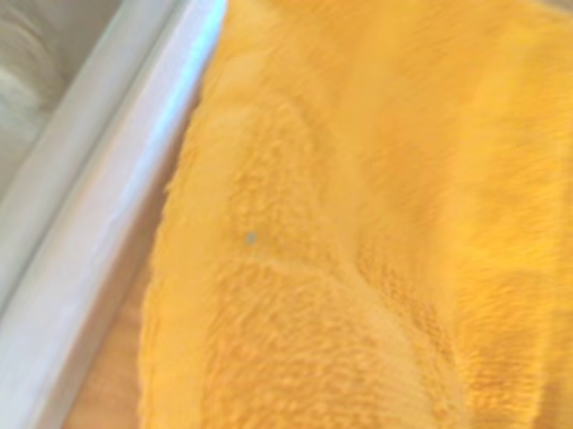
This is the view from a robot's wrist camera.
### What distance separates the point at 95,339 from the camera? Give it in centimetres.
15.8

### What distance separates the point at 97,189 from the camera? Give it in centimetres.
16.7

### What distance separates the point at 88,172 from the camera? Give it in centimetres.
16.8

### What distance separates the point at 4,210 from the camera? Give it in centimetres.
15.7

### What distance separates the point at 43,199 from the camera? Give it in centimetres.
16.2

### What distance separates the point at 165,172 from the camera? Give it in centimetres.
17.7

